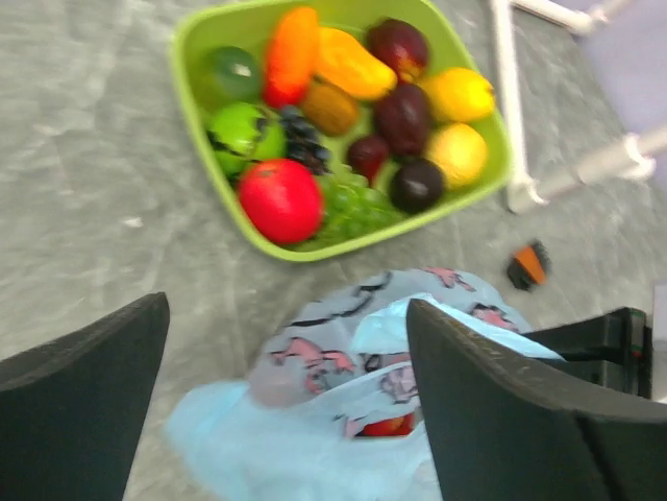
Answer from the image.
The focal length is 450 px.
<question>In a mirrored, selfie-style preview of this shot, which way from the lemon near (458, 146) is the green fruit near (246, 135): left or right?</question>
<answer>right</answer>
<question>If a cursor that belongs on the green fruit near (246, 135) sat on the lemon instead, which way would it be off, right or left?</question>
<answer>right</answer>
